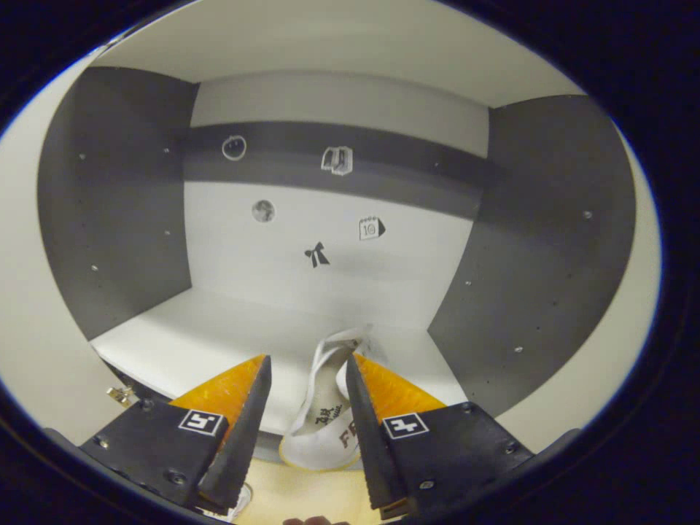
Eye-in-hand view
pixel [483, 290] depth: 28.2 cm
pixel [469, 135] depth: 28.4 cm
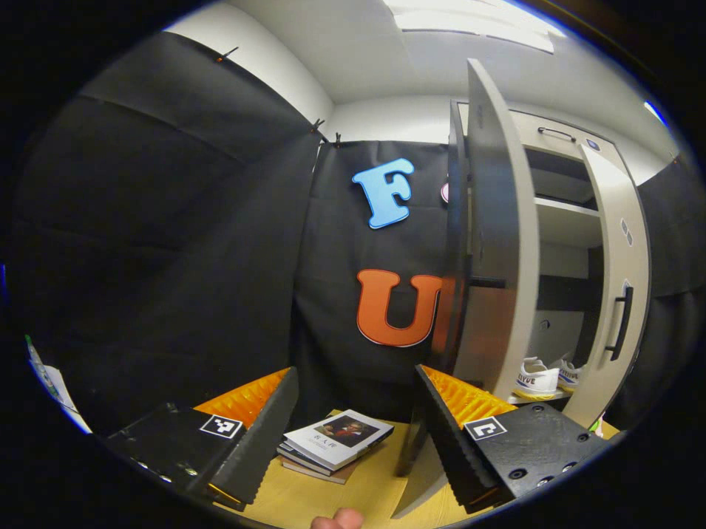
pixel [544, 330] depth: 48.9 cm
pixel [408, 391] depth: 72.3 cm
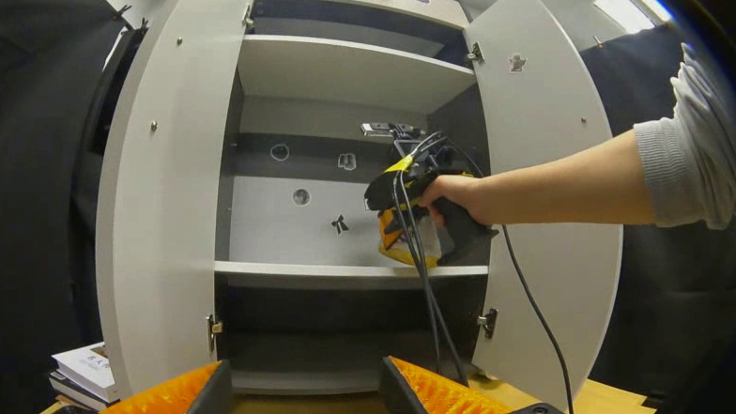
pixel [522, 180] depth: 24.9 cm
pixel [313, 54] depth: 49.6 cm
